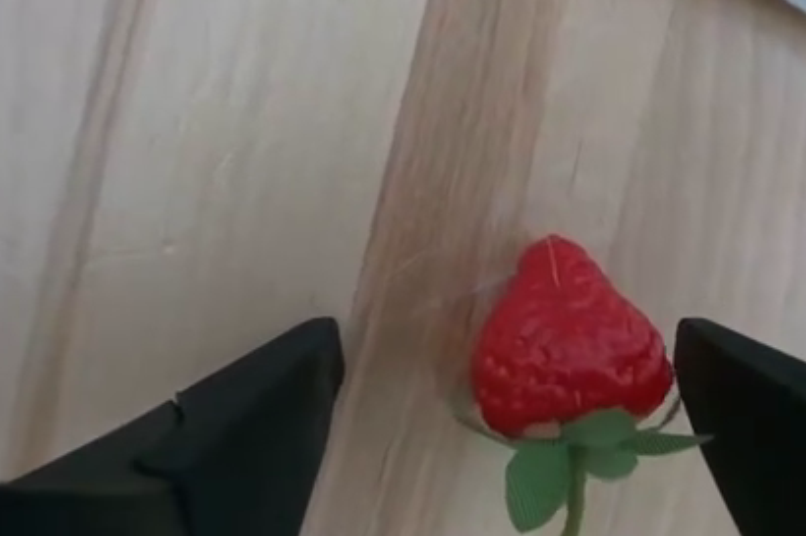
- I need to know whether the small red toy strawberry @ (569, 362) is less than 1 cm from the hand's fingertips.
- no
